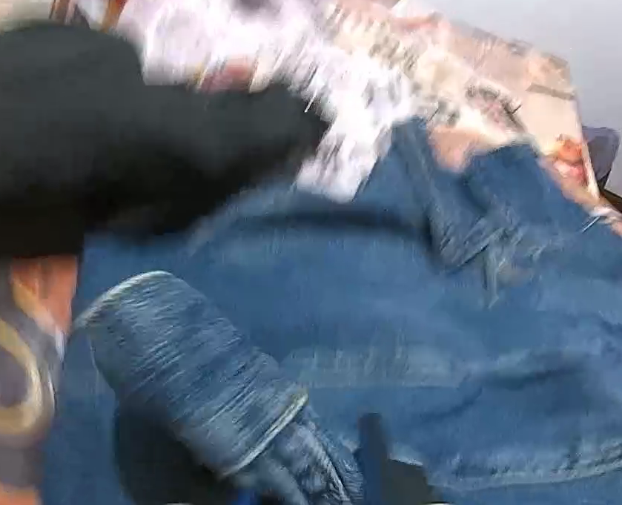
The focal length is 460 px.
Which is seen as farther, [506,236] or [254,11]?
[254,11]

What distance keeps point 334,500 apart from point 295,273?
14.2 centimetres

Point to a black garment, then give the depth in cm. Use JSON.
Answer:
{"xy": [49, 133], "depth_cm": 21.5}

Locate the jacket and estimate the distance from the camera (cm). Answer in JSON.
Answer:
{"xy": [457, 355], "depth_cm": 19.6}

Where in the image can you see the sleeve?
[176,348]

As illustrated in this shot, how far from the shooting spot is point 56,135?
21.6 cm

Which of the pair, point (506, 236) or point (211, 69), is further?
point (211, 69)

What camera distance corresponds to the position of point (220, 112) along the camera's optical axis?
251mm

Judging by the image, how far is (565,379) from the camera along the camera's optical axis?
0.612 feet

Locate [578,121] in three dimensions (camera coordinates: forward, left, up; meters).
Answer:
(0.700, -0.477, 0.251)

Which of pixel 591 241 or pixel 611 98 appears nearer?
pixel 591 241

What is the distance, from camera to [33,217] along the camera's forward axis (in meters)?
0.231

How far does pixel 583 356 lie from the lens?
7.99 inches

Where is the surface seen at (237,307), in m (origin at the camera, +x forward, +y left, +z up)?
(0.206, 0.033, -0.025)

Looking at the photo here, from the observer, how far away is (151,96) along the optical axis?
0.235 metres

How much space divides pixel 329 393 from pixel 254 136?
0.149m

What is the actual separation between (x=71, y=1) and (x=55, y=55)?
2.060 ft

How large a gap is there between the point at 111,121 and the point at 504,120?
1.865 feet

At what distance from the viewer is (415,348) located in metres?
0.191

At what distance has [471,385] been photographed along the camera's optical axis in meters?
0.183
